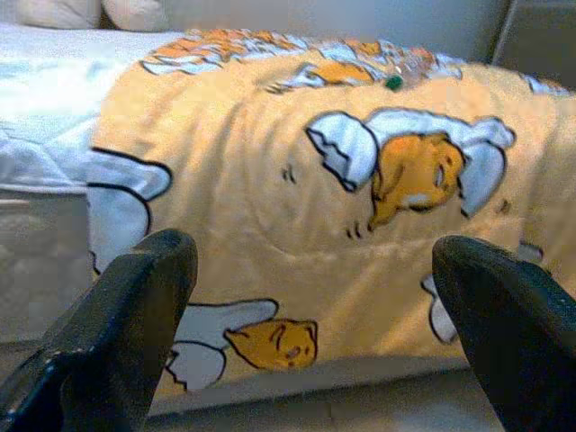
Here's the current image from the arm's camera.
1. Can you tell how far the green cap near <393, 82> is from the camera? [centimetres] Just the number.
63.5
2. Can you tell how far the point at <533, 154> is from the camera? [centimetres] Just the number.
55.5
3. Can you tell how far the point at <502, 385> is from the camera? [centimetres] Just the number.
7.5
